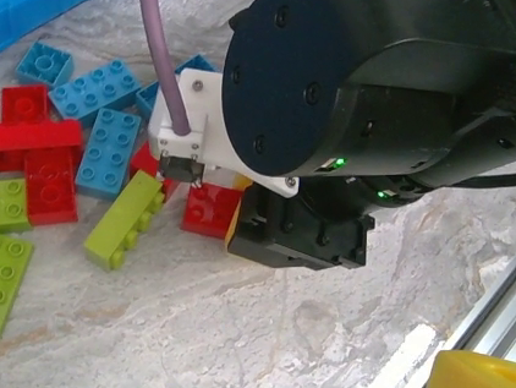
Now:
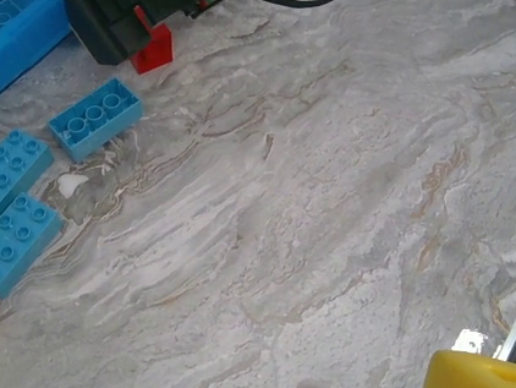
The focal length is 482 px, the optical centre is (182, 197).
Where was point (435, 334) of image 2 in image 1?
[423, 284]
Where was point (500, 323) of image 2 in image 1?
[478, 286]
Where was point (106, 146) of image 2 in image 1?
hidden
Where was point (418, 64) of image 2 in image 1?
hidden
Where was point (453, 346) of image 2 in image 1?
[435, 297]
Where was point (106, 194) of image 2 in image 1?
hidden
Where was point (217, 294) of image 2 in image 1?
hidden
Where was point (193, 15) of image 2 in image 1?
moved
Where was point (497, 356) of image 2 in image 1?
[469, 311]
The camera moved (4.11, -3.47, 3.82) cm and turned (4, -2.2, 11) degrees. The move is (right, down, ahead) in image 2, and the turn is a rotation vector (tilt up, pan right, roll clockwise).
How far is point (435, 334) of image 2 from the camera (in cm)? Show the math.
In image 1: (423, 284)
Lens distortion: small
Without the rotation = (423, 284) rotated by (-4, 2.2, -11) degrees = (466, 270)
Disparity in y = 270 - 334 = -64 px
Pixels from centre = 270 - 197 = 73 px
Depth = (focal length * move down - pixels from centre * move ahead) / disparity = (482 * (-3.47) - 73 * 3.82) / (-64) = (-1672.54 - 278.86) / (-64) = -1951.4 / (-64) = 30.5 cm
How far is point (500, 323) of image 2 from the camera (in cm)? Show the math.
In image 1: (478, 286)
Lens distortion: too large to triangulate
Depth ~ 29.8 cm
